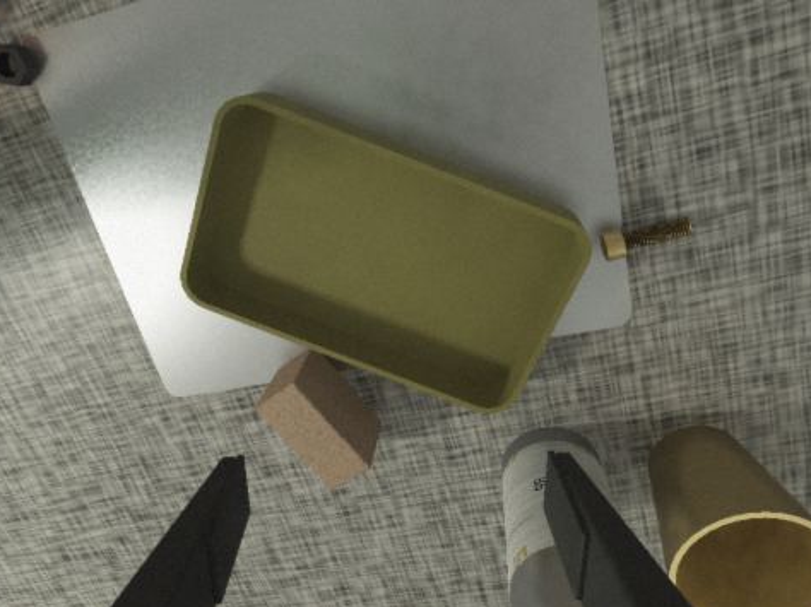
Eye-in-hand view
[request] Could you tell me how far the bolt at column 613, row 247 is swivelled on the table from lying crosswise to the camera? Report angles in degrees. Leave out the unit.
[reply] 18
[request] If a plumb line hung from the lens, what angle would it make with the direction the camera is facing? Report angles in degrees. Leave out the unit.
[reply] 23
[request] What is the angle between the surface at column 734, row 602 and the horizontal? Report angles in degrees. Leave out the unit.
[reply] 82
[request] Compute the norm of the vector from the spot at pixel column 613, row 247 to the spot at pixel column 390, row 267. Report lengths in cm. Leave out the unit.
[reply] 11.7
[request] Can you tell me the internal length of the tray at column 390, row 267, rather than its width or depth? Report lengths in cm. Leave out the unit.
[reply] 18.8
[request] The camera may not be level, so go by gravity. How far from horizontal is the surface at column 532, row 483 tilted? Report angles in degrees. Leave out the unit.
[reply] 90
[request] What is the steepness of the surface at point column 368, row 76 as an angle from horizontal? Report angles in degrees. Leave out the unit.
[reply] 0
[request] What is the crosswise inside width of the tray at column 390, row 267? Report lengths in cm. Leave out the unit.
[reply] 11.0
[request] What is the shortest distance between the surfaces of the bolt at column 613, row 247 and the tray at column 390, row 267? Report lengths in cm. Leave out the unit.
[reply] 0.8
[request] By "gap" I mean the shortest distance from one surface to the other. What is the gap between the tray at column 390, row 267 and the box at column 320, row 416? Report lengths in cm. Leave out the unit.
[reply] 1.4
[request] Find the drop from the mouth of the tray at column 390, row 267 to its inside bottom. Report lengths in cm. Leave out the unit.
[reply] 2.7
